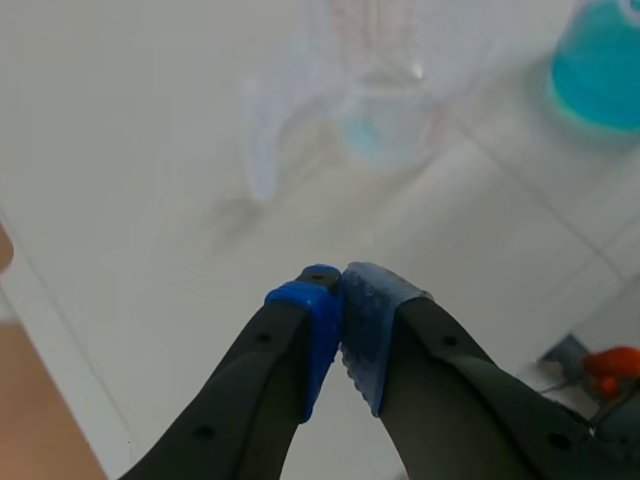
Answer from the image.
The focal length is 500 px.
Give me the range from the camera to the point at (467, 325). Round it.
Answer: About 0.26 m.
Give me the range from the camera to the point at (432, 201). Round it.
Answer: About 0.29 m.
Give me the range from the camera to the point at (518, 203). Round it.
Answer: About 0.28 m.
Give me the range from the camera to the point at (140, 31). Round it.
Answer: About 0.35 m.
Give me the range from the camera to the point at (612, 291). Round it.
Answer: About 0.26 m.
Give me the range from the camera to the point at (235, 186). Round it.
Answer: About 0.30 m.
